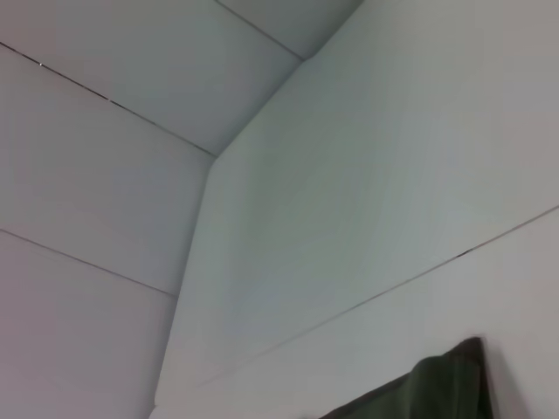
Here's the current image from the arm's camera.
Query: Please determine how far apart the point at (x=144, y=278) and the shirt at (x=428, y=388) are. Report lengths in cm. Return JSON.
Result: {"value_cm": 75.8}
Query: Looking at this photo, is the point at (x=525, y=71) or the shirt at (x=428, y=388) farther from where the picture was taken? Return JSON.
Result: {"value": "point at (x=525, y=71)"}
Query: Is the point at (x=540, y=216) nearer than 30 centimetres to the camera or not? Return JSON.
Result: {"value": false}
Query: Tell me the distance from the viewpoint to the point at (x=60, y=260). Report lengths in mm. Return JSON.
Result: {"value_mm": 992}
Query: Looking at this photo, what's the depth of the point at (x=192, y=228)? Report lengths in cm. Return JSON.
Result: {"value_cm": 117.7}
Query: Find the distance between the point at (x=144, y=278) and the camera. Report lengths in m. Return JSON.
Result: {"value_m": 1.066}
